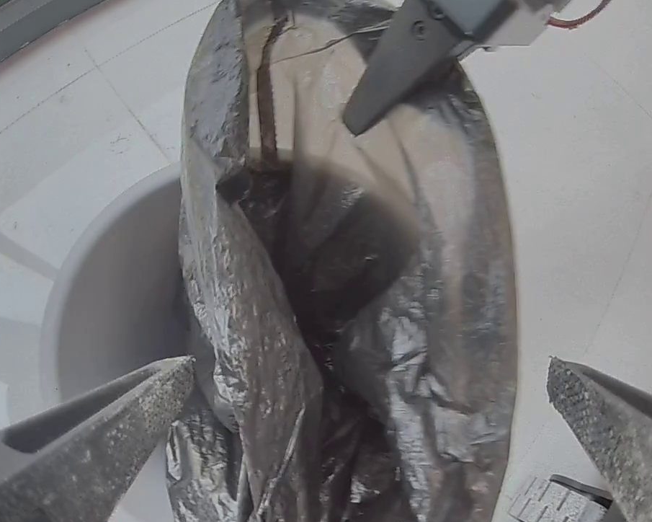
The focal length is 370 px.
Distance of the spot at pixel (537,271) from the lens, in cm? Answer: 47.9cm
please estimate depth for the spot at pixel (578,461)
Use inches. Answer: 16.6in
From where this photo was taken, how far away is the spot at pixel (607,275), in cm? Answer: 49.3cm
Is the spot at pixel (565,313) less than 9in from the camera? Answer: no
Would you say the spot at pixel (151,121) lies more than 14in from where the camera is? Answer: yes
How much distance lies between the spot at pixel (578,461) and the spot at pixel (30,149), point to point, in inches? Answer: 33.5in
